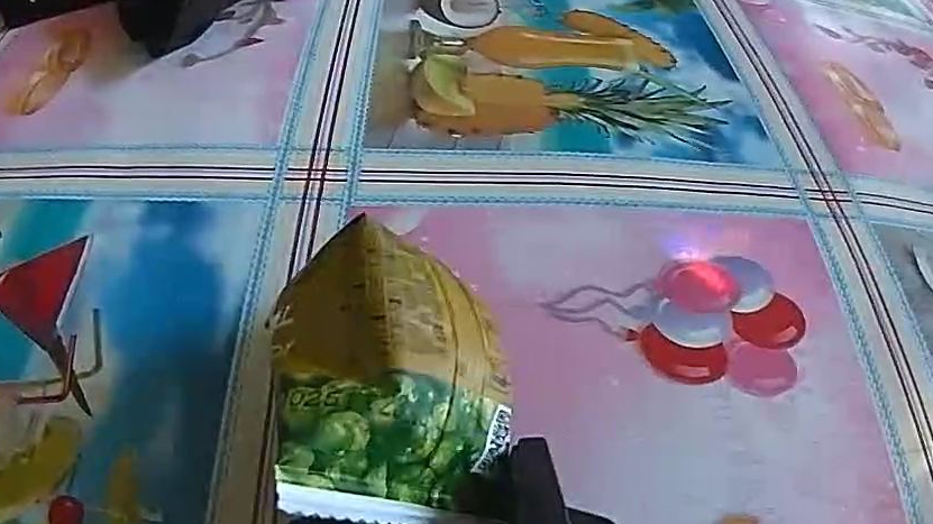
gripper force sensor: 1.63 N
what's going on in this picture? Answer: a gripper is at a green and yellow-brown packet over a colourful tablecloth printed with balloons, fruit and drinks in a grid of panels.
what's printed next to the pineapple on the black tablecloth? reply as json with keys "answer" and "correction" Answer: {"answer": "a coconut half and a drink in a glass", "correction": "the tablecloth isn't black, it's mostly pink, blue and white"}
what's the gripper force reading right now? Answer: 1.63 N
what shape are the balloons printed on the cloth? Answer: they're rounded ovals.
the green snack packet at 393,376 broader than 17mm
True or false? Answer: true
